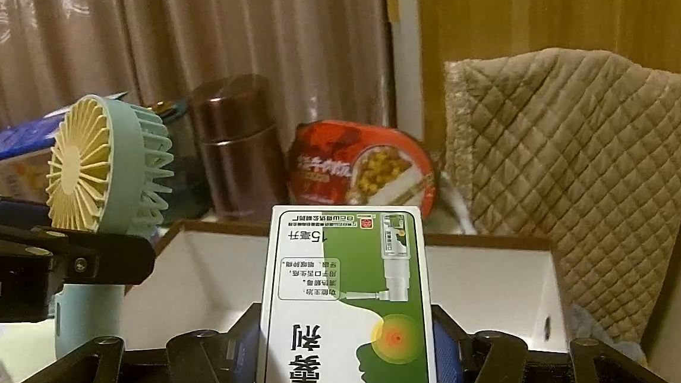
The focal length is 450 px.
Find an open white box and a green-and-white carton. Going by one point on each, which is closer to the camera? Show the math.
Open white box: at (538, 272), depth ~ 33.9 cm
Green-and-white carton: at (347, 320), depth ~ 12.1 cm
Comparison: 12.1 < 33.9
Closer: green-and-white carton
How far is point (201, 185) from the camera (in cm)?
61.5
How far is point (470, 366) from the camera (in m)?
0.096
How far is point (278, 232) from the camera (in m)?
0.138
